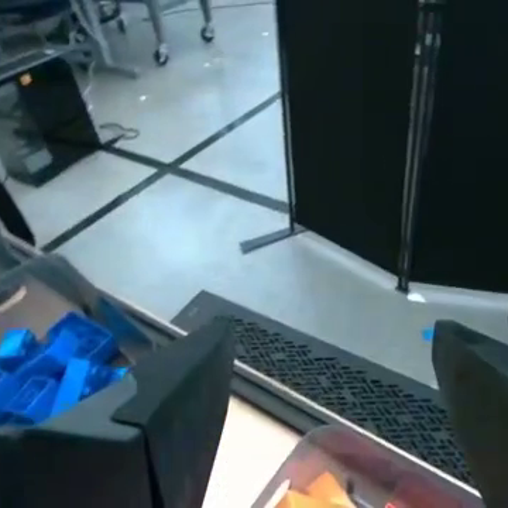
**Question:** Which one, up or down in the camera frame, makes the tool point straight at the blue blocks?
A: up
B: down
**Answer:** B

**Question:** Tell me how much farther the gripper must advance to line up with the blue blocks.
A: 22.4 centimeters
B: 40.1 centimeters
**Answer:** A

**Question:** Is the blue blocks to your left, gripper-wise?
A: No
B: Yes
**Answer:** B

